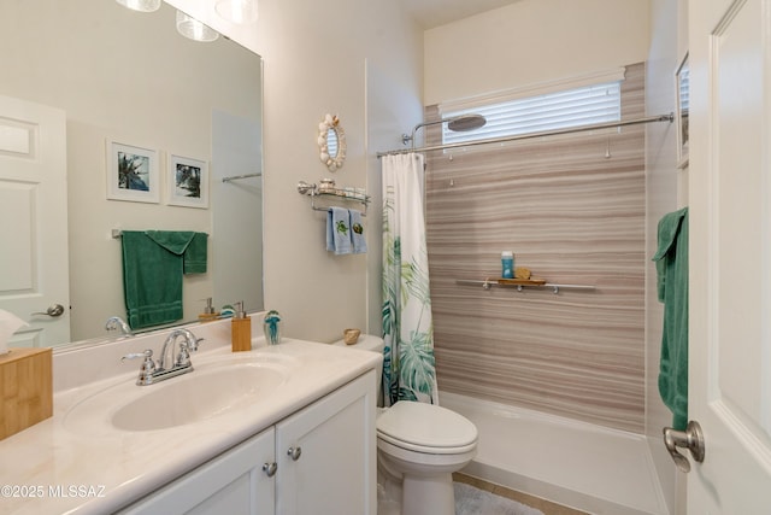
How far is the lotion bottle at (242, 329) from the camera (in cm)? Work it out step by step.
Edges: (240, 301), (241, 351)
Real size ≈ 18.8 cm
Size in the image = √((241 - 240)² + (351 - 301)²) = 50 px
Focal length ≈ 350 px
Depth = focal length · real size / size in the image = 350 · 18.8 / 50 = 131.6 cm
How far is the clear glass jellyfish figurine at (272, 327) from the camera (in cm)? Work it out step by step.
Edges: (272, 309), (272, 345)
Real size ≈ 14.0 cm
Size in the image = 345 - 309 = 36 px
Depth = focal length · real size / size in the image = 350 · 14.0 / 36 = 136.1 cm
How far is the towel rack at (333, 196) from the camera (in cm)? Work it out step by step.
Edges: (297, 192), (370, 199)
Real size ≈ 36.1 cm
Size in the image = √((370 - 297)² + (199 - 192)²) = 73 px
Depth = focal length · real size / size in the image = 350 · 36.1 / 73 = 173.1 cm
